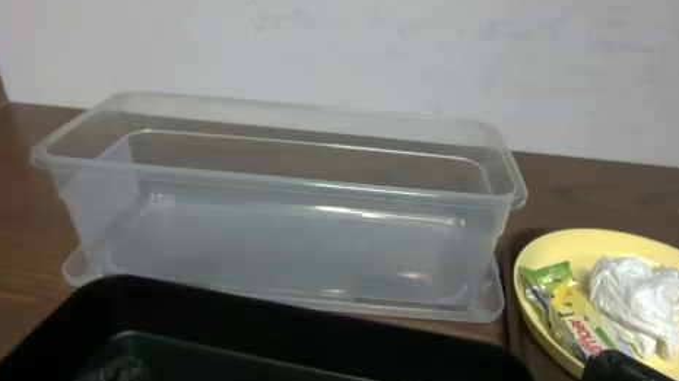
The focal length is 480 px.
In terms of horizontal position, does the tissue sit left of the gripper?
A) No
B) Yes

A) No

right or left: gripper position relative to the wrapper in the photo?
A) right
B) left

B) left

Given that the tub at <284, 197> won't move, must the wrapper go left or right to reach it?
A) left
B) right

A) left

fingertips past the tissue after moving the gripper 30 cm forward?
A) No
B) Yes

B) Yes

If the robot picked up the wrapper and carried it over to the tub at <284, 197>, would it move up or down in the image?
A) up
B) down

A) up

